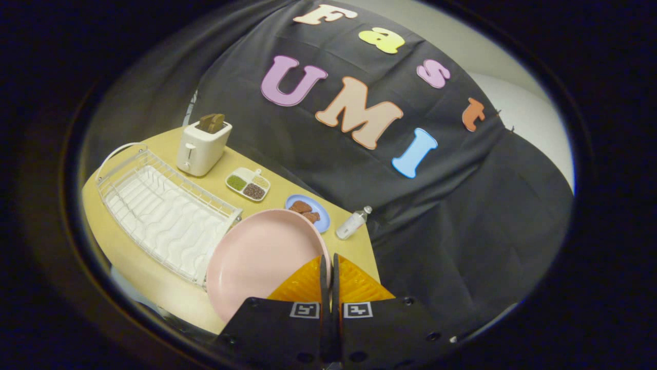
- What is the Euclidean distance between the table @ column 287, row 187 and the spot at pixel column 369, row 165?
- 0.429 m
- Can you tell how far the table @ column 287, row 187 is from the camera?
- 0.721 m
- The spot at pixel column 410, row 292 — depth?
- 0.768 m
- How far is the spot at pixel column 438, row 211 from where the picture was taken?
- 0.900 m
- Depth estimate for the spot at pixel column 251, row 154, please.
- 0.819 m
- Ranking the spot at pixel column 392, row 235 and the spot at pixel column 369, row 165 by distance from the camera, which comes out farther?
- the spot at pixel column 392, row 235
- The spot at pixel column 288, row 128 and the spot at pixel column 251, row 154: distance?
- 0.263 m
